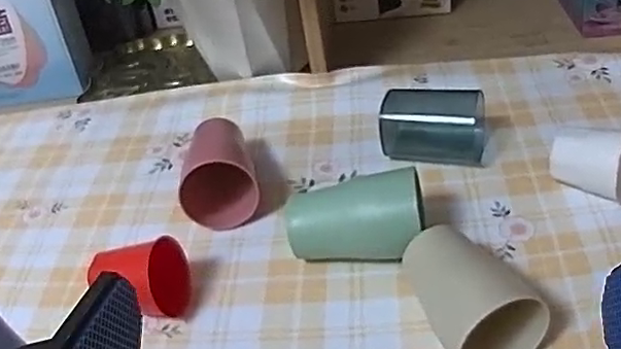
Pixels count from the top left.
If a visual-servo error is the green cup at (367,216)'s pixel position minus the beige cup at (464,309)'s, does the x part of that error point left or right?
left
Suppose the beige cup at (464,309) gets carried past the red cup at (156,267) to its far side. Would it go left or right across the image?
left
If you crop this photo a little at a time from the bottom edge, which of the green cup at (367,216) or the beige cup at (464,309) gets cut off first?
the beige cup
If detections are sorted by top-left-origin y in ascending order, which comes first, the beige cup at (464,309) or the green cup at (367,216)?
the green cup
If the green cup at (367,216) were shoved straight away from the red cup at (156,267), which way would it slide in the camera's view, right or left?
right
